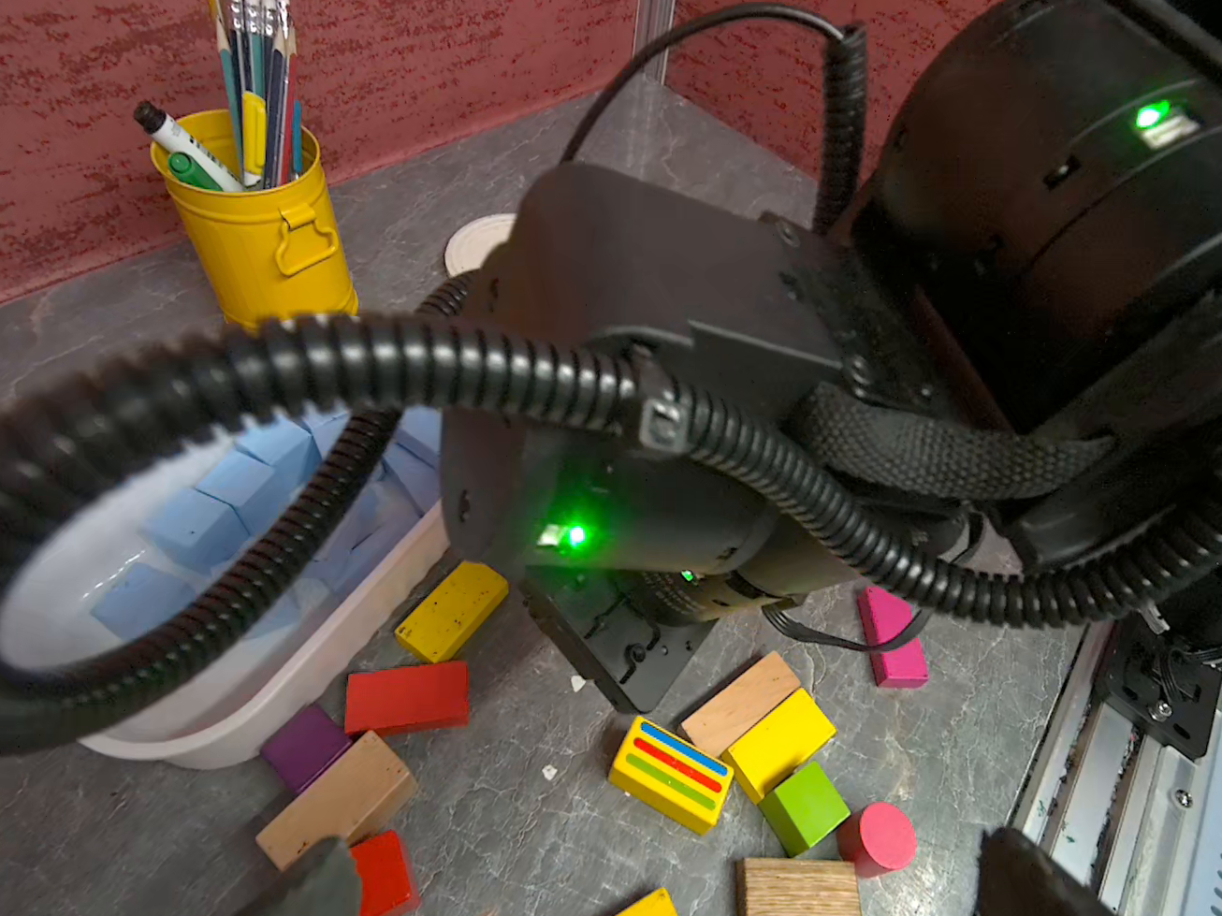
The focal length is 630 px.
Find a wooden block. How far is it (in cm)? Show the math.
Location: (366, 785)
Opposite edges: (311, 783), (362, 838)
Apparent span = sqrt((362 - 311)^2 + (838 - 783)^2) = 75 px
True span ≈ 3.3 cm
Distance = focal length * true span / apparent span = 630 * 3.3 / 75 = 27.7 cm
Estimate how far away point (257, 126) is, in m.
0.39
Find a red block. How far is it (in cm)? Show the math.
Location: (403, 700)
Opposite edges: (347, 706), (466, 692)
Apparent span = sqrt((466 - 347)^2 + (706 - 692)^2) = 120 px
True span ≈ 5.9 cm
Distance = focal length * true span / apparent span = 630 * 5.9 / 120 = 31.0 cm
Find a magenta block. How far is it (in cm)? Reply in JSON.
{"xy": [902, 668], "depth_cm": 39.0}
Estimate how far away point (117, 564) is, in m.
0.35
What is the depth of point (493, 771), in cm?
33.2
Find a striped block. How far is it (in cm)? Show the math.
Location: (665, 770)
Opposite edges: (621, 747), (722, 806)
Apparent span = sqrt((722 - 621)^2 + (806 - 747)^2) = 117 px
True span ≈ 5.7 cm
Distance = focal length * true span / apparent span = 630 * 5.7 / 117 = 30.7 cm
